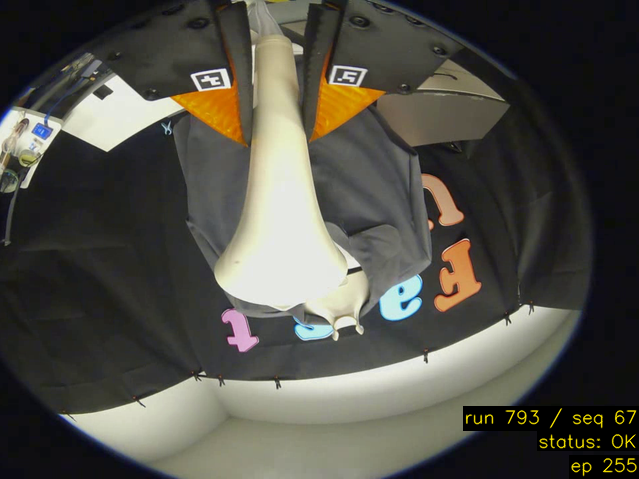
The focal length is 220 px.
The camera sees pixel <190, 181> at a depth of 371 millimeters.
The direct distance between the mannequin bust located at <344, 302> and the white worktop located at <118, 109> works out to 1115 millimeters.
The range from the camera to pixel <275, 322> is 1081 millimeters.
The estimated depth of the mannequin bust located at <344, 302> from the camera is 417 millimeters.
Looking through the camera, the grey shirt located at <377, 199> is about 390 millimeters away.
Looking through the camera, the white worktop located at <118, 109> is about 416 millimeters away.
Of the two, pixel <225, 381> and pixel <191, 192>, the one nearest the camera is pixel <191, 192>.
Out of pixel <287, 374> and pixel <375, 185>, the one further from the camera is pixel <287, 374>.
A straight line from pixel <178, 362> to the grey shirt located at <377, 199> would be 1536 millimeters long.
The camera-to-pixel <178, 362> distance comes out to 977 millimeters.
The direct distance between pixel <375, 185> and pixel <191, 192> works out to 359 millimeters.
